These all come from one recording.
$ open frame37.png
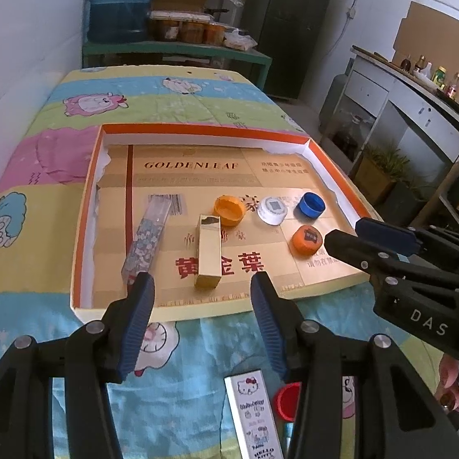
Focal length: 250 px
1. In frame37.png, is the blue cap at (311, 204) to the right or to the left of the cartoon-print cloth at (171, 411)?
right
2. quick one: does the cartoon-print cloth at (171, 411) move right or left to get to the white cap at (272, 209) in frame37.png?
right
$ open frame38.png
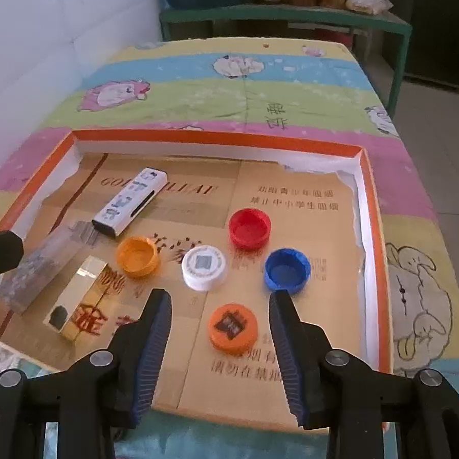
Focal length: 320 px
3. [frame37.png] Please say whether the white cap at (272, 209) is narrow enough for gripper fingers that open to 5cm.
yes
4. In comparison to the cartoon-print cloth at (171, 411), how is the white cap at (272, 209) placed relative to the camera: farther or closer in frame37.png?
farther
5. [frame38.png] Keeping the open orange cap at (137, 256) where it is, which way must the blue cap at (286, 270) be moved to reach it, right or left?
left
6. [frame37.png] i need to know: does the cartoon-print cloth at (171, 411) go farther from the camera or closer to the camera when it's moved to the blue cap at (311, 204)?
farther
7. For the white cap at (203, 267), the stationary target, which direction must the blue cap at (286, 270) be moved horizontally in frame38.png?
left
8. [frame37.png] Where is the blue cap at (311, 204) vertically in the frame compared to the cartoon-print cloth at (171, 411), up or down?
up
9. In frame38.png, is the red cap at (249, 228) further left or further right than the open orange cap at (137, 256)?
right
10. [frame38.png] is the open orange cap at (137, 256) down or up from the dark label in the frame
up
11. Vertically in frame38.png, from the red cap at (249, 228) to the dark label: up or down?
down
